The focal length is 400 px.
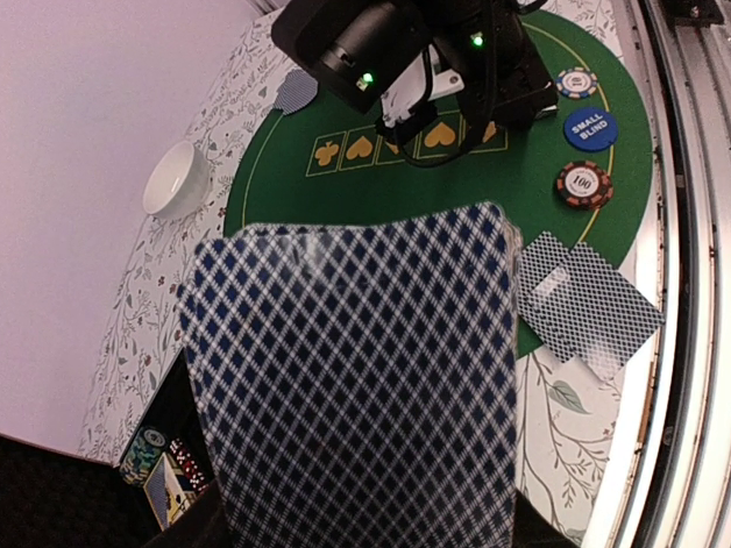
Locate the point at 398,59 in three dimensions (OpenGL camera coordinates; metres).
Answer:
(0.017, 0.106, -0.177)

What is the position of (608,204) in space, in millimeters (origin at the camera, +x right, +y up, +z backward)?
(184, 52, -260)

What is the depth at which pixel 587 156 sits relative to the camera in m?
0.280

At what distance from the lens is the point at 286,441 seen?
2.53 inches

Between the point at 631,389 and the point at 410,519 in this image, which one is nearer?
the point at 410,519

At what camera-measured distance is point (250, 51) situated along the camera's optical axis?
2.172 ft

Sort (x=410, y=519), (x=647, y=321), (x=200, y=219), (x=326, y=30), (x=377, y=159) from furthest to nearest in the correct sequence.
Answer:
(x=200, y=219) > (x=377, y=159) > (x=647, y=321) > (x=326, y=30) > (x=410, y=519)

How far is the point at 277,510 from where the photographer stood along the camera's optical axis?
0.207 ft

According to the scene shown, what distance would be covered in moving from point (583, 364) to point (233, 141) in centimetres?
53.8

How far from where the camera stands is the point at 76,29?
1.449ft

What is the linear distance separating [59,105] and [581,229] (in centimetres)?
70.6

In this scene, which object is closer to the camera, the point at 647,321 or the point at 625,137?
the point at 647,321

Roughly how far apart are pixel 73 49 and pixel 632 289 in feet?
2.569

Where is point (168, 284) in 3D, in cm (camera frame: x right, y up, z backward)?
(-27.6, -1.5, -50.9)

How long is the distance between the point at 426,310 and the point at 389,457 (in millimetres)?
26

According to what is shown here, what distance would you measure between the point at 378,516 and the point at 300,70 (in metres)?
0.586

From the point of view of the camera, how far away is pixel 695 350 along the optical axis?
198mm

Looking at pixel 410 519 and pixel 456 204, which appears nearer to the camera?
pixel 410 519

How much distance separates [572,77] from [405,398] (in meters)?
0.368

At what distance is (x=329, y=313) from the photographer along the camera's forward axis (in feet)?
0.218

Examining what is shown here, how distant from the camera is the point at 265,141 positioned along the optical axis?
0.502m

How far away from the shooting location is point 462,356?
64mm

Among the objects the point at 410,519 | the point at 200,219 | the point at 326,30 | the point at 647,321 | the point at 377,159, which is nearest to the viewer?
the point at 410,519
